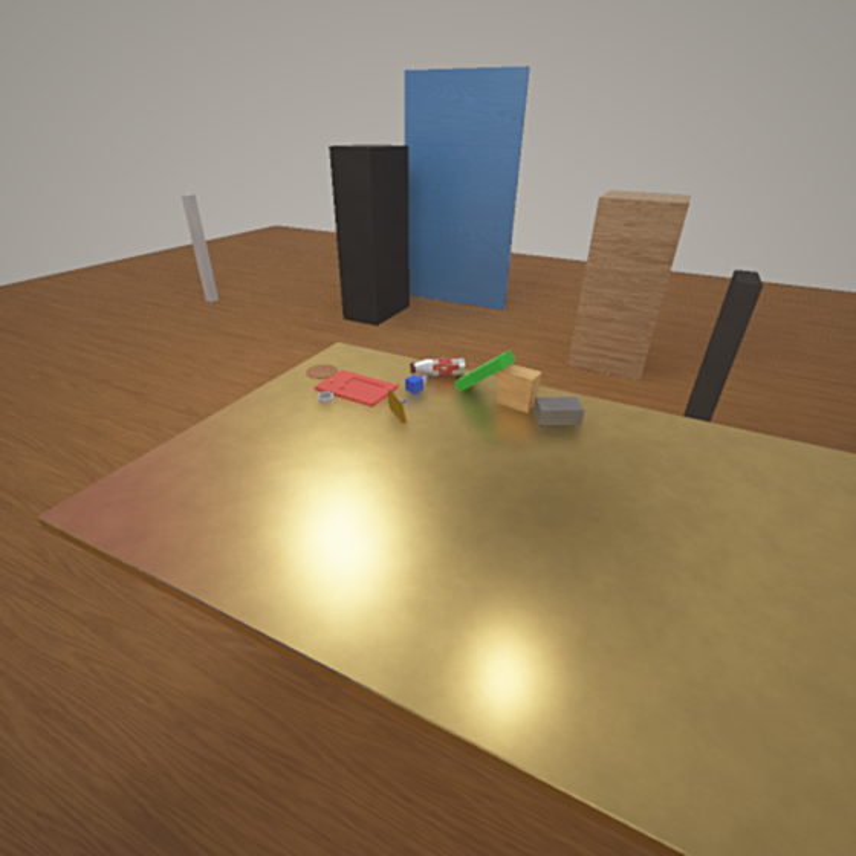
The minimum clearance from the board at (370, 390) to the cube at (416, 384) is 2.3 centimeters.
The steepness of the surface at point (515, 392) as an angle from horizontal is 90 deg.
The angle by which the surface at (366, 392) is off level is 3 deg.
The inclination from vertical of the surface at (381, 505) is 90 deg.
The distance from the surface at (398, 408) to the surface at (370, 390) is 15.5 centimeters.
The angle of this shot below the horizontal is 32 deg.
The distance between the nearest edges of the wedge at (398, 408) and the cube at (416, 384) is 8.0 centimeters.
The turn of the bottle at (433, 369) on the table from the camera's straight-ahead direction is 84 deg.
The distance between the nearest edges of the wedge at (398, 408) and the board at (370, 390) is 3.4 centimeters.
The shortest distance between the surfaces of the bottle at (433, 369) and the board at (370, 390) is 6.8 centimeters.
